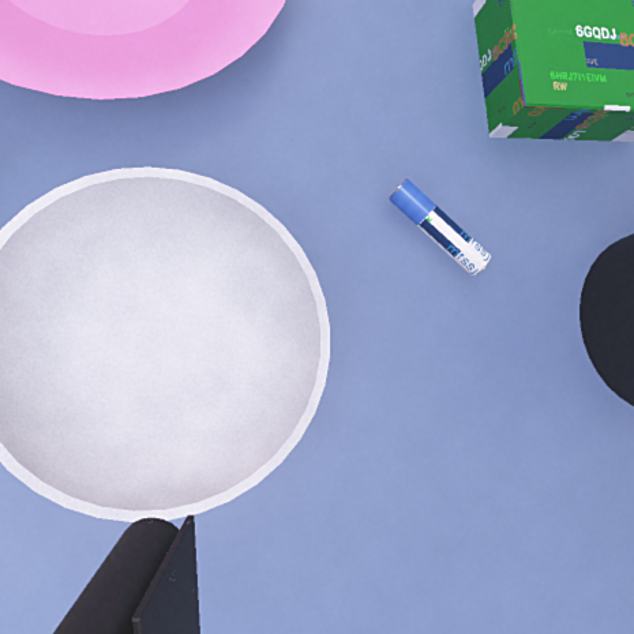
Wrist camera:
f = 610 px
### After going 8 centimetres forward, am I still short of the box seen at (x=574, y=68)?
Yes

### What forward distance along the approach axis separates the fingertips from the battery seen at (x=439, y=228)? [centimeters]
15.0

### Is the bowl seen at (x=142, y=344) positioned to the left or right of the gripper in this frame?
left

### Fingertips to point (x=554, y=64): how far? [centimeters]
20.6

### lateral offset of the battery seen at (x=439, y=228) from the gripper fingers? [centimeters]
2.0 right

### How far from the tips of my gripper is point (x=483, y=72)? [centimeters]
21.9

